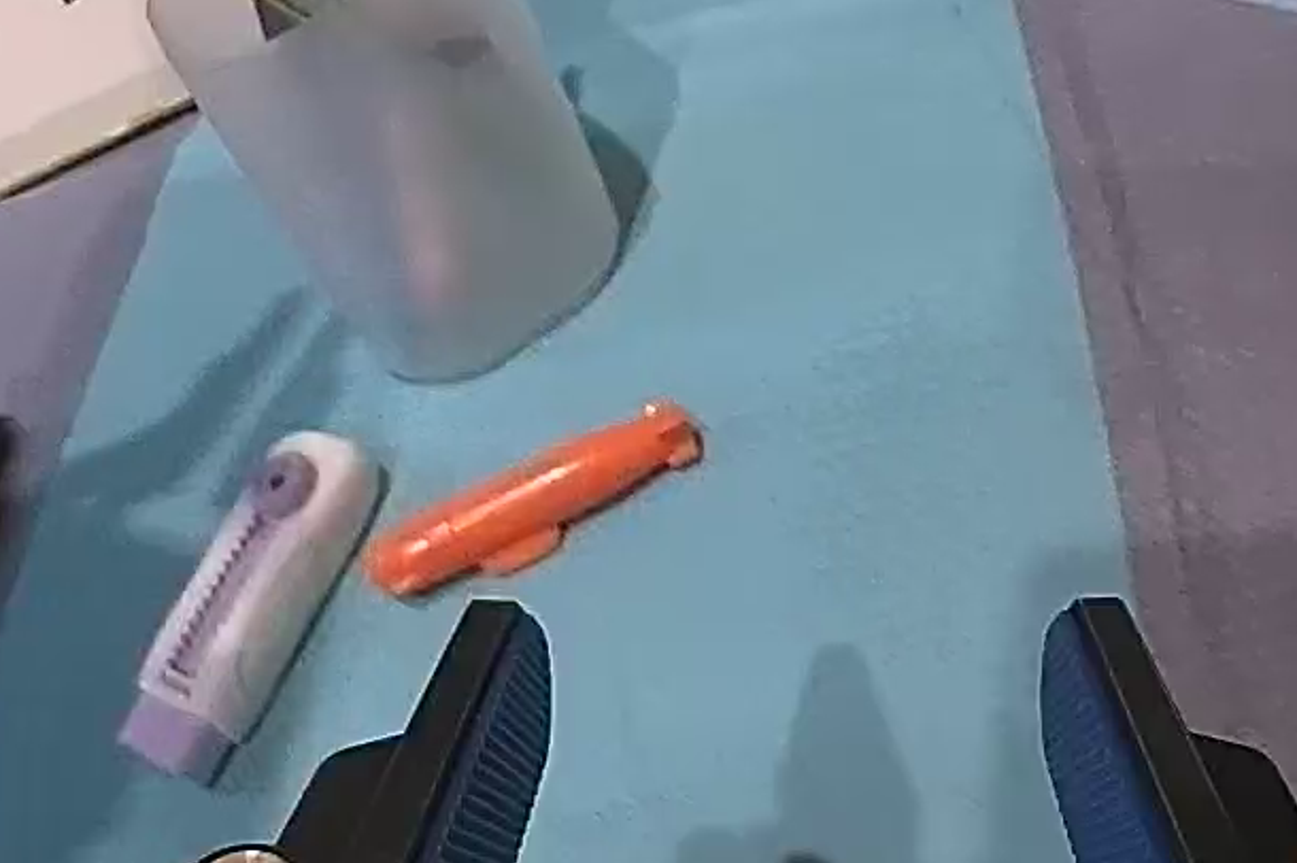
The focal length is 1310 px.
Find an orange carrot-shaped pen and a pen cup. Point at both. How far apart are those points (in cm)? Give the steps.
Orange carrot-shaped pen: pixel (511, 523), depth ~ 24.1 cm
Pen cup: pixel (405, 130), depth ~ 23.8 cm
Gap across the image ~ 7.7 cm
Depth gap = 24.1 - 23.8 = 0.3 cm
Distance = sqrt(gap across the image**2 + depth gap**2) = sqrt(7.7**2 + 0.3**2) = 7.7 cm
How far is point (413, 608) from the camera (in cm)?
24.2
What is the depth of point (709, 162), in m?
0.309
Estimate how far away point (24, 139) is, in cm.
38.3
